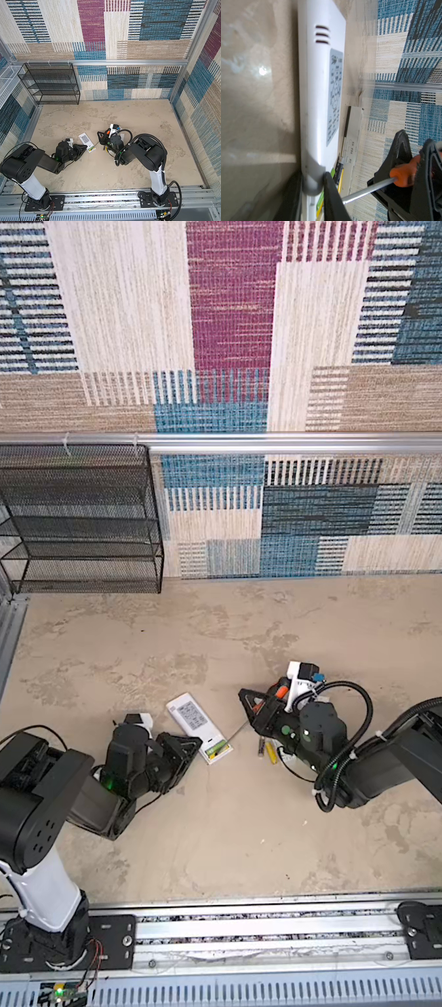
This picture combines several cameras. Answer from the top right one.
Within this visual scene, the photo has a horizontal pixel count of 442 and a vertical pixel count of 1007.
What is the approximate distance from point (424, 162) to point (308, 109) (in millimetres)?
145

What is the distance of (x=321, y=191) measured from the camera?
0.240 feet

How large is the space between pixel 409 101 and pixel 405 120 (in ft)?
0.35

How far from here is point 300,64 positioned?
0.06m

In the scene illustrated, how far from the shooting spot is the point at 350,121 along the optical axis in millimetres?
222

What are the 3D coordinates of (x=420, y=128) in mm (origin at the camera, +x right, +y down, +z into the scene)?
(457, 86, 741)

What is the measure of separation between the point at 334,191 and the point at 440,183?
167mm

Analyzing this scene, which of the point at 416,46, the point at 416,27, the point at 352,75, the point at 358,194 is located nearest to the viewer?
the point at 358,194

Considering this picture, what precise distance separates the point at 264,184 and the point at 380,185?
0.459 feet

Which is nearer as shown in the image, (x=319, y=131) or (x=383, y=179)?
(x=319, y=131)

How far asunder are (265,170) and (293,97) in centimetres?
4.2

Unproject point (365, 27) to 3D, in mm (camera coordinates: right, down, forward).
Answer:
(66, -159, 265)

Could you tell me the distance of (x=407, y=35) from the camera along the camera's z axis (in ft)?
1.73

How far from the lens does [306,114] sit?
0.07 m

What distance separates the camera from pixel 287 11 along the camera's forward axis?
0.201ft

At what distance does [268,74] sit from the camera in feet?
0.18

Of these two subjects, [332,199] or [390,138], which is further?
[390,138]

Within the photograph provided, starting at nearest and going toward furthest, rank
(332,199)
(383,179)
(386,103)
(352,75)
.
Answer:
1. (332,199)
2. (383,179)
3. (352,75)
4. (386,103)

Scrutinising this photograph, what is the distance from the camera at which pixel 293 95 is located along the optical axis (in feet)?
0.25

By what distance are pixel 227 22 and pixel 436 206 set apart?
221mm

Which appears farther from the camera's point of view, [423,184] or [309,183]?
[423,184]

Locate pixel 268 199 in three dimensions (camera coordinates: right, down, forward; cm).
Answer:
(-3.6, 4.8, 6.8)

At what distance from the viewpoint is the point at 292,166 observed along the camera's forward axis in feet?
0.28
